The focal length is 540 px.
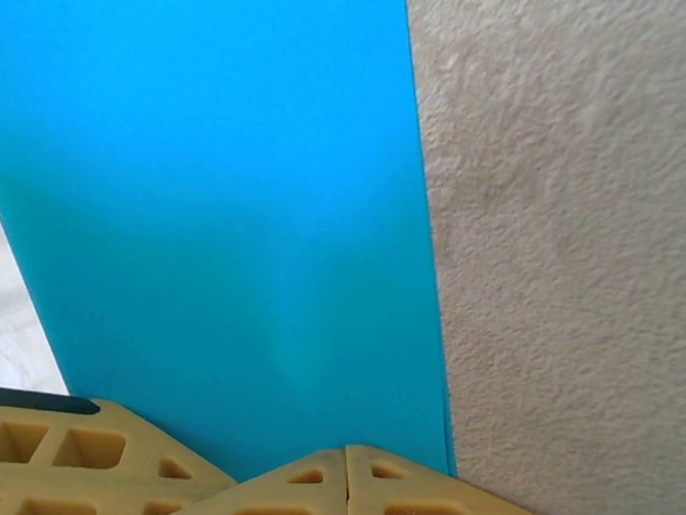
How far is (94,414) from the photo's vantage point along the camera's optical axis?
10.0cm

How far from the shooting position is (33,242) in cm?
10.4

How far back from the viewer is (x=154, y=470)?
0.287ft

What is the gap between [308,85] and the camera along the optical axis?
0.222 ft

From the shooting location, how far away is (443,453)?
7.6 cm

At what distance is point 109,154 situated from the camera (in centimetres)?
8.7

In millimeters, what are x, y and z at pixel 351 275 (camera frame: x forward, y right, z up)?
(74, 1, -3)

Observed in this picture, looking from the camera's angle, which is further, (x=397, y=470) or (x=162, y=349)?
(x=162, y=349)

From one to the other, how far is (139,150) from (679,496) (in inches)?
3.27

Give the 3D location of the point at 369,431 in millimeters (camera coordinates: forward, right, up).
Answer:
(83, 4, -27)

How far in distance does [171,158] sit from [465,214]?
1.81 inches

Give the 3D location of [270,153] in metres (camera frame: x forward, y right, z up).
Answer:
(0.074, -0.010, 0.014)

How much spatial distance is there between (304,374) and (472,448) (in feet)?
0.094

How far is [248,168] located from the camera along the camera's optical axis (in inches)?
3.01

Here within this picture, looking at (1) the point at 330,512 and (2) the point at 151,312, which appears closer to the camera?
(1) the point at 330,512

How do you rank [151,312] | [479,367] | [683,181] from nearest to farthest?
[683,181] < [479,367] < [151,312]

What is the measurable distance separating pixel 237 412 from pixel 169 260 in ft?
0.099

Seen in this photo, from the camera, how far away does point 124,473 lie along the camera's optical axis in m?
0.085

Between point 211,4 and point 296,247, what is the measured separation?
1.32 inches

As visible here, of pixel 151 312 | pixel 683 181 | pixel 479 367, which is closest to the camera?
pixel 683 181

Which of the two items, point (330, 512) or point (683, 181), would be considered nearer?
point (683, 181)

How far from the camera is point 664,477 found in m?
0.053
